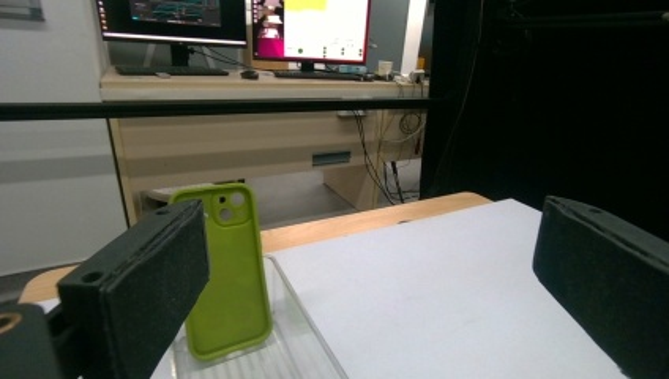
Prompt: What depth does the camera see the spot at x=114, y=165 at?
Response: 125.7 cm

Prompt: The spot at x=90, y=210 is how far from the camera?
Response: 127.6 cm

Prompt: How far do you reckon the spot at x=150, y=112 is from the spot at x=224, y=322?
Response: 87.5 cm

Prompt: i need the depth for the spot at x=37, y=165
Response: 114.2 cm

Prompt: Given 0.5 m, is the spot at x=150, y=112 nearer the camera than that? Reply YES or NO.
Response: NO

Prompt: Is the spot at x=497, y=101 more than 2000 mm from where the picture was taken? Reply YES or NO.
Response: NO

